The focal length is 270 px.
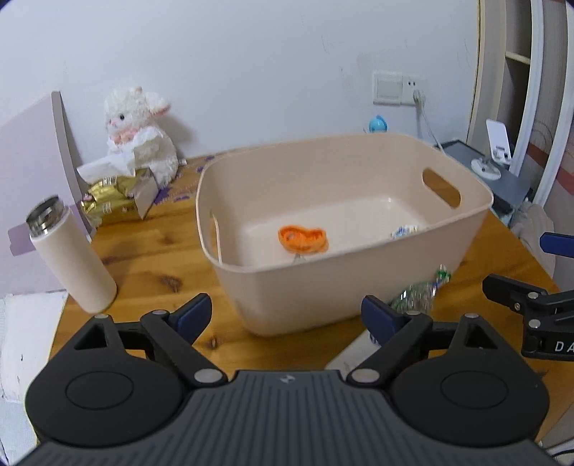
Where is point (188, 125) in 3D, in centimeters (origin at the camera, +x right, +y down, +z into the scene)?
(-23.9, -26.0, 57.4)

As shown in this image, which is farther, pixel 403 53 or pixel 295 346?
pixel 403 53

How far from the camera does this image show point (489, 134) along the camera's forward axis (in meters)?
0.507

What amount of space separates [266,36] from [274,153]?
0.365 metres

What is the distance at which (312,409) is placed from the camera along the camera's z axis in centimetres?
4.8

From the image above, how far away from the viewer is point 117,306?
0.294m

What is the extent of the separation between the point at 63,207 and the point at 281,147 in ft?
0.924

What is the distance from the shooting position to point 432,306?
268mm

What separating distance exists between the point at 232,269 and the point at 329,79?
0.578 metres

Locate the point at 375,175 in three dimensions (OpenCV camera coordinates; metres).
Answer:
(0.135, -0.091, 0.393)

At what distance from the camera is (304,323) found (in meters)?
0.241

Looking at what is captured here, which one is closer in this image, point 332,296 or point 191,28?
point 332,296

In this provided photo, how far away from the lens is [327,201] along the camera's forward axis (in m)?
0.402

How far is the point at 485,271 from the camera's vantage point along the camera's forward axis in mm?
295

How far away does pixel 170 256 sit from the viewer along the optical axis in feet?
1.188

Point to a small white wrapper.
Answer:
(404, 231)

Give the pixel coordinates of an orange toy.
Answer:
(303, 239)

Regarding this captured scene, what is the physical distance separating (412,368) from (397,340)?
0.75 inches

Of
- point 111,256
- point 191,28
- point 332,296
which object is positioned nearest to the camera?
point 332,296
